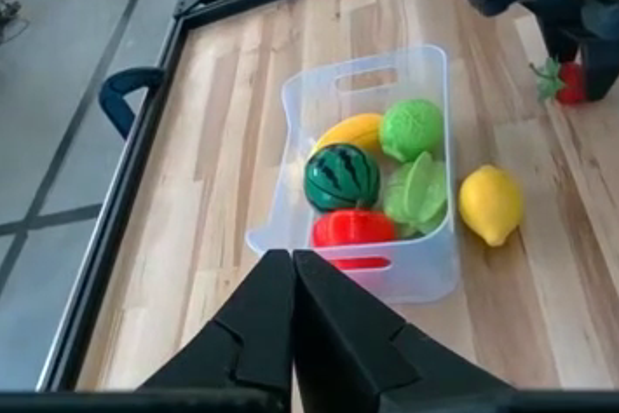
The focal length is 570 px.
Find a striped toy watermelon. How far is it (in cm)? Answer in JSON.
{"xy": [342, 169], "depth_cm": 43.4}
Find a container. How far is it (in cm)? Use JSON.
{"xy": [354, 88], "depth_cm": 58.3}
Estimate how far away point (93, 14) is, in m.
3.141
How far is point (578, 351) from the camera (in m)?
0.324
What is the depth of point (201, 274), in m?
0.492
